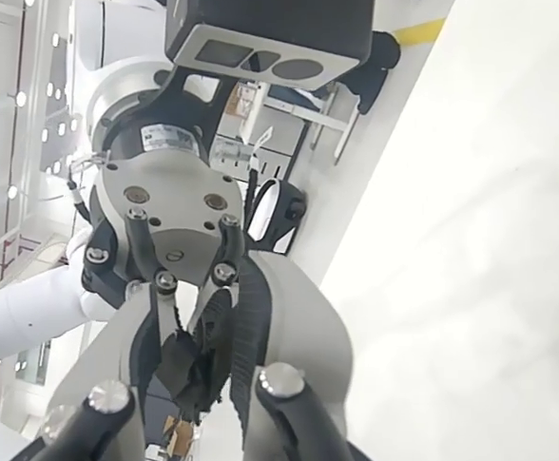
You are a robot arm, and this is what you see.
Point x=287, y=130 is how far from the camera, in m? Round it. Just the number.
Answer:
3.91
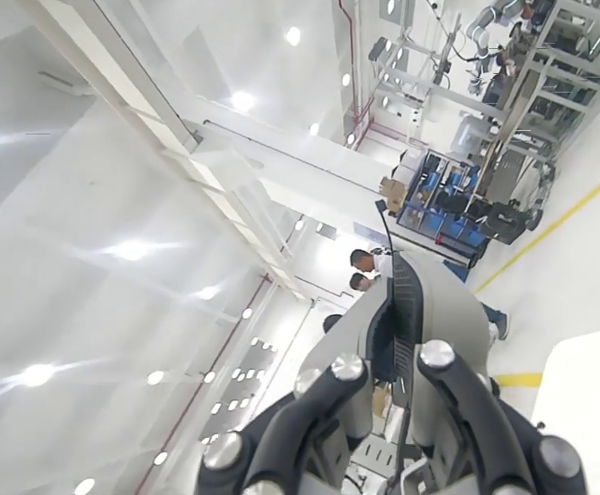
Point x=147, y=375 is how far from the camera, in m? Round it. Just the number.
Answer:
5.45
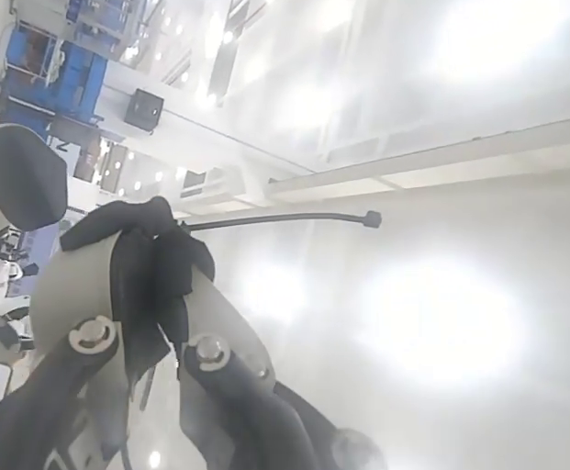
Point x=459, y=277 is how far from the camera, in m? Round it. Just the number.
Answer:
4.37
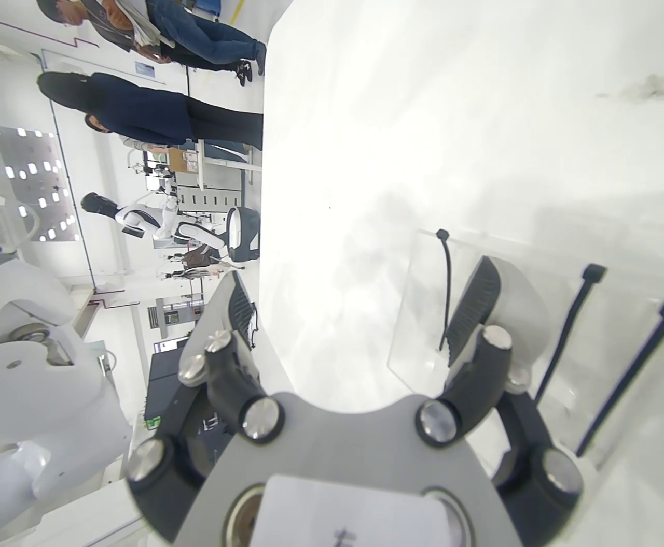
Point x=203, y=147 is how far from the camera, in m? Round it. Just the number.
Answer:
2.22
